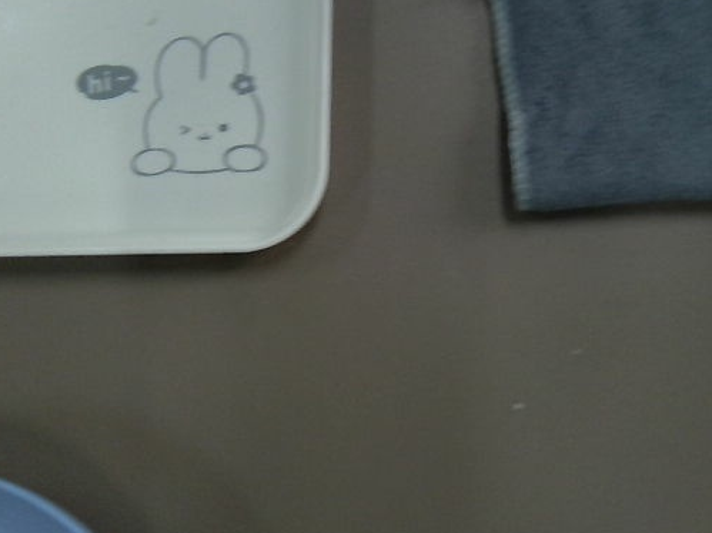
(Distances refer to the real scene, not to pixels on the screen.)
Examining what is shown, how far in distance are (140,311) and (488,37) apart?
0.19m

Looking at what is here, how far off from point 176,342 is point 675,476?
0.21 metres

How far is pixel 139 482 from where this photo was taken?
0.29 m

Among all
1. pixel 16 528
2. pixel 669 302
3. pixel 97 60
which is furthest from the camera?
pixel 97 60

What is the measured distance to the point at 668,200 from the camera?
257 mm

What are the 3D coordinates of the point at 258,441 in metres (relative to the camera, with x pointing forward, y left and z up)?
(0.285, 0.041, -0.074)

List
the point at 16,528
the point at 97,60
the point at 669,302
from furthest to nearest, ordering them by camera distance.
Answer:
the point at 97,60 → the point at 16,528 → the point at 669,302

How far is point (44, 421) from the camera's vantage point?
30.1 centimetres

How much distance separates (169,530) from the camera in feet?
0.94

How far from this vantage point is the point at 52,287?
30.6cm

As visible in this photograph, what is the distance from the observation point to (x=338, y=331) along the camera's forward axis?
28.3 cm

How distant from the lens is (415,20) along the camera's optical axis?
11.31 inches

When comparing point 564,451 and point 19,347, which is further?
point 19,347

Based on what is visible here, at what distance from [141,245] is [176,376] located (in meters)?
0.06

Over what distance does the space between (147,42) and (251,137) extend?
7.0cm

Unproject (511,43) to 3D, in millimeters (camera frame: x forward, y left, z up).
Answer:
(272, -66, 94)

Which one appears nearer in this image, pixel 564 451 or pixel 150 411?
pixel 564 451

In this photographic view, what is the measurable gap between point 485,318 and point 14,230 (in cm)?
21.4

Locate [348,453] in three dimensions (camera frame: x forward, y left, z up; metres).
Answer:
(0.278, 0.003, -0.078)

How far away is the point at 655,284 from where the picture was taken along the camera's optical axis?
0.26 meters

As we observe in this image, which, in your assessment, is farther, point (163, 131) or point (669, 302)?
point (163, 131)

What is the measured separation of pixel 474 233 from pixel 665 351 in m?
0.09

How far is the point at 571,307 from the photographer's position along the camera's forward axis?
0.27 metres
